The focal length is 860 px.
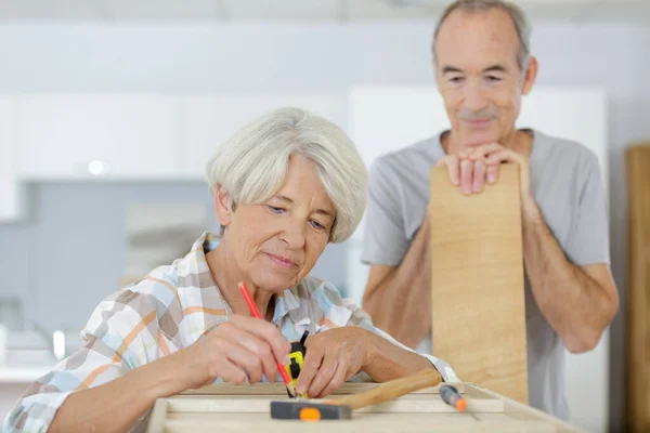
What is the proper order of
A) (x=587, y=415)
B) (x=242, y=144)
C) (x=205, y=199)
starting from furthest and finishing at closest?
(x=205, y=199), (x=587, y=415), (x=242, y=144)

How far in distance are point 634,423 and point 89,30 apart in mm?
3731

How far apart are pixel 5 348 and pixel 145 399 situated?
3.07 metres

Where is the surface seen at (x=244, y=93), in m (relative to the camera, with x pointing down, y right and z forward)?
(-0.70, -0.46, 4.88)

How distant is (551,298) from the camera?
5.46 feet

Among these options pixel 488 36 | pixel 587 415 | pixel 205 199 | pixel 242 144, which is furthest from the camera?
pixel 205 199

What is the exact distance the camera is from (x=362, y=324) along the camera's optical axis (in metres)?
1.52

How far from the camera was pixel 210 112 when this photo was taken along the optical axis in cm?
444

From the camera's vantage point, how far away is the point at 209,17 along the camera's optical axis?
487cm

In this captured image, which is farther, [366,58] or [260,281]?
[366,58]

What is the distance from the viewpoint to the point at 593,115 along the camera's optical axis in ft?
13.4

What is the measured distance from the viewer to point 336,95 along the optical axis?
4.43 m

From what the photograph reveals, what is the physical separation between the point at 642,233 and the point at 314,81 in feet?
6.45

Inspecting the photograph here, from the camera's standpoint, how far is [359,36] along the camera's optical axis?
4.94 metres

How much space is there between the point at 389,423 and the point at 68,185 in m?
4.15

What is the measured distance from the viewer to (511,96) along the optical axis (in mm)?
1677

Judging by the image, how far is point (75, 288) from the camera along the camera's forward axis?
479cm

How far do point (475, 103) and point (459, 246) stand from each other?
0.29 meters

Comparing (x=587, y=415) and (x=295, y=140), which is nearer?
(x=295, y=140)

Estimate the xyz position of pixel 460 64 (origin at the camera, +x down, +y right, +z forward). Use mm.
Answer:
(-295, 264, 1665)

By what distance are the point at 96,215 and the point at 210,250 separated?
3.49 meters

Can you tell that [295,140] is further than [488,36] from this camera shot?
No

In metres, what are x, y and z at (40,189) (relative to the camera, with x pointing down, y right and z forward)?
(-0.15, -1.58, 4.76)
